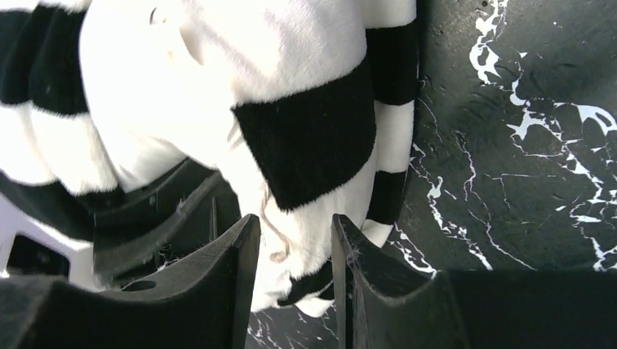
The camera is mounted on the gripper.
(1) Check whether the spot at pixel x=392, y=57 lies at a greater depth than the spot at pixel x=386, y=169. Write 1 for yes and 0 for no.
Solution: 0
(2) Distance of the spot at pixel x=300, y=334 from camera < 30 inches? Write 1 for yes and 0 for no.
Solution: 1
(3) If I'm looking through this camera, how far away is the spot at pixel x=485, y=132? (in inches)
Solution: 9.9 inches
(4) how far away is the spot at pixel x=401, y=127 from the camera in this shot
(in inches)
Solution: 10.6 inches
